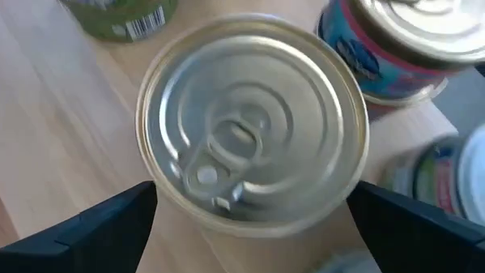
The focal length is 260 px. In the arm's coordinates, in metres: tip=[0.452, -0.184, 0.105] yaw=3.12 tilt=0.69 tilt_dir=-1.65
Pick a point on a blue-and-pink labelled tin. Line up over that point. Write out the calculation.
Blue-and-pink labelled tin: pixel (388, 56)
Going straight down, the gripper lands at: (255, 190)
Error right in the picture ≈ 0.067 m
Error up in the picture ≈ 0.064 m
Picture right, in the arm's axes = (cos(yaw), sin(yaw)) = (cos(3.12), sin(3.12)) = (-1.000, 0.022)
Picture up, in the arm's axes = (-sin(yaw), cos(yaw)) = (-0.022, -1.000)
Move = error right × picture right + error up × picture up = 0.067 × (-1.000, 0.022) + 0.064 × (-0.022, -1.000) = (-0.068, -0.063) m
Target = tip + move = (0.452, -0.184) + (-0.068, -0.063) = (0.384, -0.247) m
Distance to move = √((-0.068)² + (-0.063)²) = 0.093 m
Lined up already (within 0.02 m)? 0.093 ≥ 0.02, so no
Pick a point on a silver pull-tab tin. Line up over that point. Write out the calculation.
Silver pull-tab tin: pixel (251, 121)
Going straight down, the gripper lands at: (255, 190)
Error right in the picture ≈ -0.003 m
Error up in the picture ≈ 0.025 m
Picture right, in the arm's axes = (cos(yaw), sin(yaw)) = (cos(3.12), sin(3.12)) = (-1.000, 0.022)
Picture up, in the arm's axes = (-sin(yaw), cos(yaw)) = (-0.022, -1.000)
Move = error right × picture right + error up × picture up = -0.003 × (-1.000, 0.022) + 0.025 × (-0.022, -1.000) = (0.002, -0.025) m
Target = tip + move = (0.452, -0.184) + (0.002, -0.025) = (0.454, -0.209) m
Distance to move = √(0.002² + (-0.025)²) = 0.025 m
Lined up already (within 0.02 m)? 0.025 ≥ 0.02, so no
